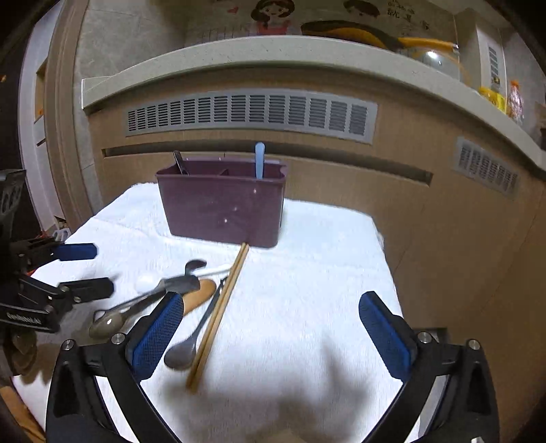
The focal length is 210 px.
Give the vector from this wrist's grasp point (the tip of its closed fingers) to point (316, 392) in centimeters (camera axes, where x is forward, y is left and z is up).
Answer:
(1.1, -3.8, -10.3)

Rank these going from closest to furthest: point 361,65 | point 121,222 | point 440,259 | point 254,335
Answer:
point 254,335 → point 361,65 → point 121,222 → point 440,259

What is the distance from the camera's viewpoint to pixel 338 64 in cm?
25.7

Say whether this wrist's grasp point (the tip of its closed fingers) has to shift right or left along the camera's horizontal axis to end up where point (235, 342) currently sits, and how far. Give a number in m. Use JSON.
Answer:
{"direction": "left", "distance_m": 0.036}

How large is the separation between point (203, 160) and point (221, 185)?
9.9cm

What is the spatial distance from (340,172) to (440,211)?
10.17 inches

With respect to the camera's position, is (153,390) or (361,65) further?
(361,65)

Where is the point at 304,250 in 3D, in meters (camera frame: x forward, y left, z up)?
(0.304, -0.049, -0.028)

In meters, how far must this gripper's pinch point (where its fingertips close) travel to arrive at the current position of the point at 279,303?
0.105

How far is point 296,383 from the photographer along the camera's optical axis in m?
0.148

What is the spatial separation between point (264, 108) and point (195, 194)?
216mm

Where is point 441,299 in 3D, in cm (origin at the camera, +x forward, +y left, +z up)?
(49.1, -55.5, -22.2)

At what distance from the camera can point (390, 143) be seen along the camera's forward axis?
32.8cm

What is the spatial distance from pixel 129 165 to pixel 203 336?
534mm

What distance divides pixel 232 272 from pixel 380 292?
19.2 centimetres

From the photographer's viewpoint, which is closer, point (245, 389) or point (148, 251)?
point (245, 389)

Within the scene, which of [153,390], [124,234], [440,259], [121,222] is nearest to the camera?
[153,390]

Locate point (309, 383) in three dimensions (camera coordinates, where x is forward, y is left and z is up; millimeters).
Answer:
(147, -33, -135)

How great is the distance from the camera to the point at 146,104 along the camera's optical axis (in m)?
0.372

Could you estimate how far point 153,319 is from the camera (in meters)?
0.080

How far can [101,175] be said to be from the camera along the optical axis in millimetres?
515

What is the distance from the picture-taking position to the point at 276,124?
1.180ft

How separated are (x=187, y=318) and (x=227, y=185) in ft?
0.539

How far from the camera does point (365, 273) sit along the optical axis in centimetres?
26.5

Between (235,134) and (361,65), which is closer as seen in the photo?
(361,65)

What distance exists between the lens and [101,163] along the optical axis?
1.609 ft

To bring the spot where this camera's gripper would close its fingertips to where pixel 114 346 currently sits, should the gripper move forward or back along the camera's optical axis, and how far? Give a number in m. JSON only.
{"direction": "back", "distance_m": 0.071}
